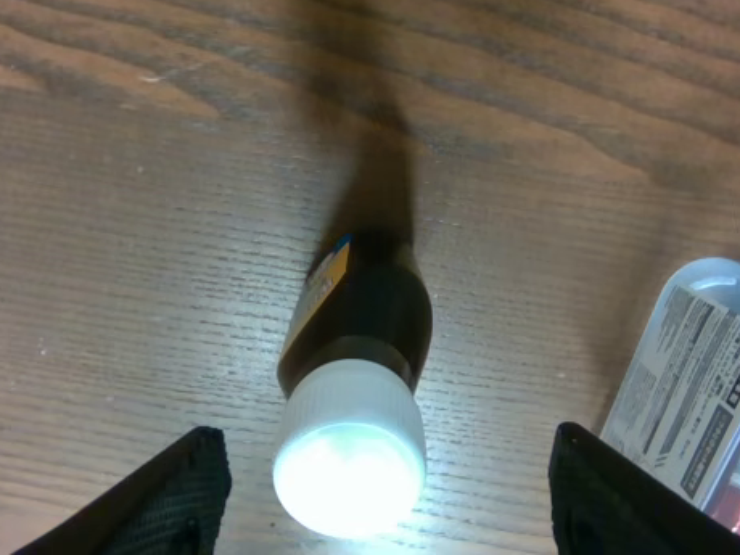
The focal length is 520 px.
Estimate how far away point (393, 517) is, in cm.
10.0
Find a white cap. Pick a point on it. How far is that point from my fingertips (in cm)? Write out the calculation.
Where the fingertips would meet: at (370, 452), depth ≈ 9.5 cm
White cap: at (348, 476), depth ≈ 9.5 cm
Forward = object depth - fingertip depth = 9.5 - 9.5 = 0.0 cm
Right of the fingertips ≈ -0.4 cm
Down from the fingertips ≈ 0.5 cm
Total distance = √(forward² + right² + down²) = √(0.0² + (-0.4)² + 0.5²) = 0.6 cm
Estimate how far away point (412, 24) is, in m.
0.178
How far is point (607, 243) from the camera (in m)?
0.203
